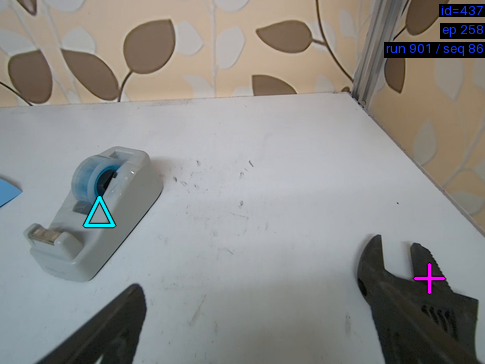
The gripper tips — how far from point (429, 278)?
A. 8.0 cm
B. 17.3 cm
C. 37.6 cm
B
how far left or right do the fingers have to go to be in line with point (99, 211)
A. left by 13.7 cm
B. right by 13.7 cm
A
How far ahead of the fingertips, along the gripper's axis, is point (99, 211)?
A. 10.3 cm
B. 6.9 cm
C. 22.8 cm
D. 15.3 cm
A
